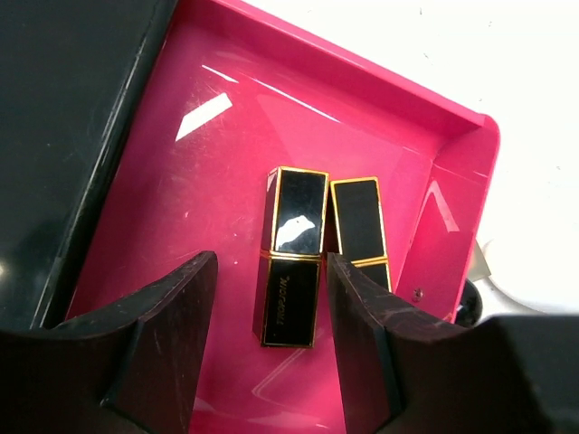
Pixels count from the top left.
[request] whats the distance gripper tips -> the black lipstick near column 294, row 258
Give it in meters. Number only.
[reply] 0.011
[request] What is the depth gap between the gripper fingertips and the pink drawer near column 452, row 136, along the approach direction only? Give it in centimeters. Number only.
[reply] 5.7
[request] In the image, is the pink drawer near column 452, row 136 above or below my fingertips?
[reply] above
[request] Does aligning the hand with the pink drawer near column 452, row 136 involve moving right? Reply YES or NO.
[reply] YES
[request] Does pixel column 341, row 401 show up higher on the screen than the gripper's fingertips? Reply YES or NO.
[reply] NO
